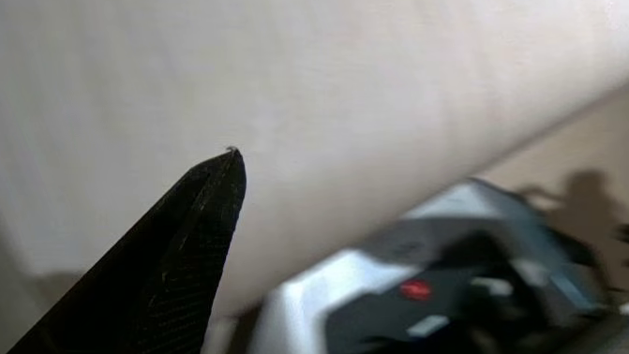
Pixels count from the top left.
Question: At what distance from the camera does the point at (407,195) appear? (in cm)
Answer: about 23.6 centimeters

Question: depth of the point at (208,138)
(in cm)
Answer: about 21.8 centimeters

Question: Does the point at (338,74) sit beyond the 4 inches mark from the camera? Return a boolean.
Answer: true

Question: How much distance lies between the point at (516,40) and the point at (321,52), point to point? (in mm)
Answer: about 85 millimeters

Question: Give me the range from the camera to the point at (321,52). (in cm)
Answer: about 22.9 centimeters

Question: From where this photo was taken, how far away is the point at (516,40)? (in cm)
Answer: about 24.6 centimeters

